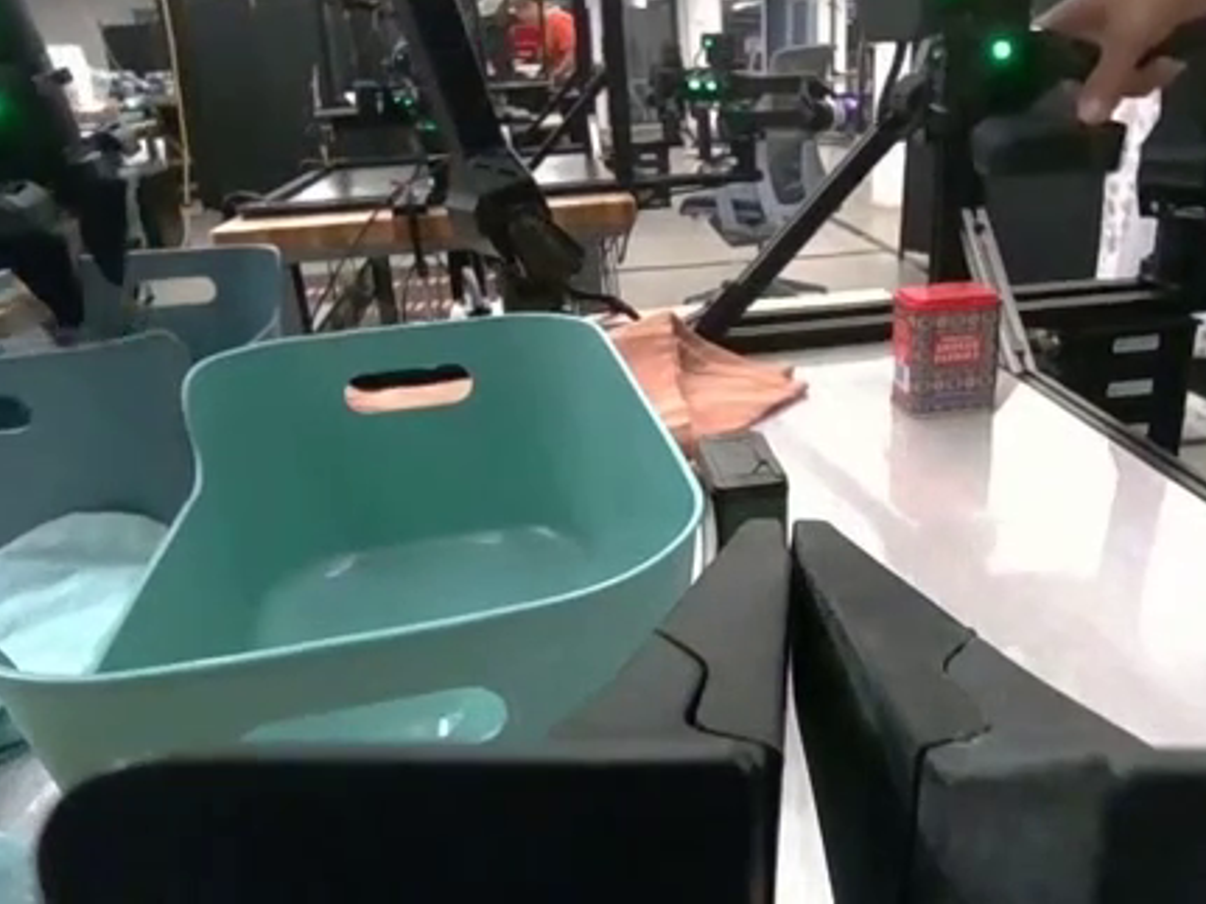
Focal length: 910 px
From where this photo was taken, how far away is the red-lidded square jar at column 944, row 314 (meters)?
approximately 0.609 meters
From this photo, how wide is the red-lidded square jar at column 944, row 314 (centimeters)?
approximately 7.2 centimeters
